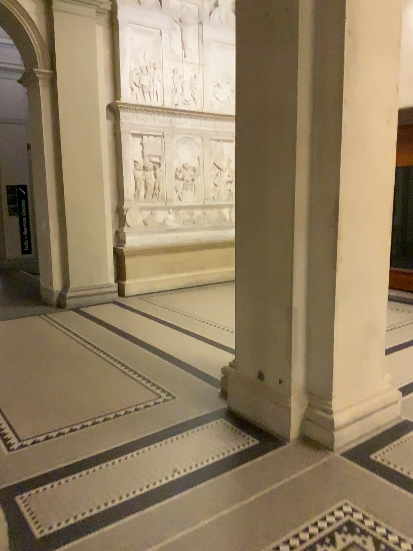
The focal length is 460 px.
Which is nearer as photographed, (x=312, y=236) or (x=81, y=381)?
(x=312, y=236)

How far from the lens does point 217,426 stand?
9.95 ft

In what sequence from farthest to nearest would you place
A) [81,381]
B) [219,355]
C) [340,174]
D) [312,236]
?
[219,355] → [81,381] → [312,236] → [340,174]

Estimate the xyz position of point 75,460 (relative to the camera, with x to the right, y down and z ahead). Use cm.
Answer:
(-75, 110, 265)

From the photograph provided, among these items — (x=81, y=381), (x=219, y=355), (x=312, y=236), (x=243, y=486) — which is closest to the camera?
(x=243, y=486)

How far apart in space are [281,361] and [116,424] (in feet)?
3.87

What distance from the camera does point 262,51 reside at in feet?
9.07

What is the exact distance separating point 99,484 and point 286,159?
2079 mm

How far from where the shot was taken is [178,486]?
7.89 ft

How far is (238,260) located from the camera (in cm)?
315

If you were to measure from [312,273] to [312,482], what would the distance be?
119 centimetres

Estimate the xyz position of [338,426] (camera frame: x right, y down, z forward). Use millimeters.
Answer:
(809, 959, 2814)

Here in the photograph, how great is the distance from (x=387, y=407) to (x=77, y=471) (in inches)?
79.6

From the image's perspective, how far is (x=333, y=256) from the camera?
2762 mm

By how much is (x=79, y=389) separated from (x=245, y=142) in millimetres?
2251

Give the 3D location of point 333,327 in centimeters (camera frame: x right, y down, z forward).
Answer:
(78, 35, 282)

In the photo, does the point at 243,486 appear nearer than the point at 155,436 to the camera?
Yes

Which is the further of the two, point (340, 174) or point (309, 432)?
point (309, 432)

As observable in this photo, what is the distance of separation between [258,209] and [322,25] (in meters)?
1.10

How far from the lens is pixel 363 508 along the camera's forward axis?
2.22 m

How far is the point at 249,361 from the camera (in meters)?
3.16

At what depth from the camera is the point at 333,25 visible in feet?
8.48

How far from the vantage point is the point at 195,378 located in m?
3.82
